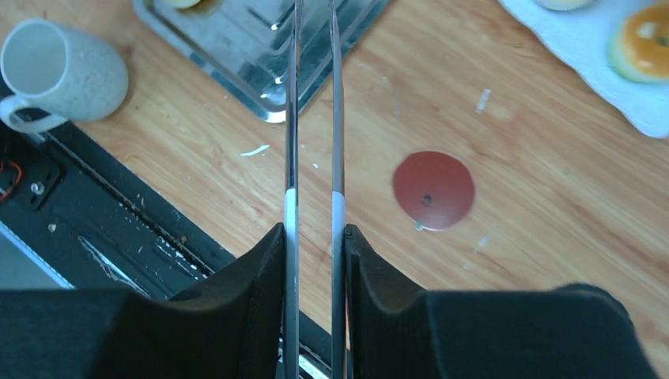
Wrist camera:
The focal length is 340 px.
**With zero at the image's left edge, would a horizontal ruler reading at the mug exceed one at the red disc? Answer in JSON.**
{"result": "no"}

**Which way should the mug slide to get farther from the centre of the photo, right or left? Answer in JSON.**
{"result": "left"}

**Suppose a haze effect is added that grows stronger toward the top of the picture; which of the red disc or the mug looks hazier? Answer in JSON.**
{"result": "the mug"}

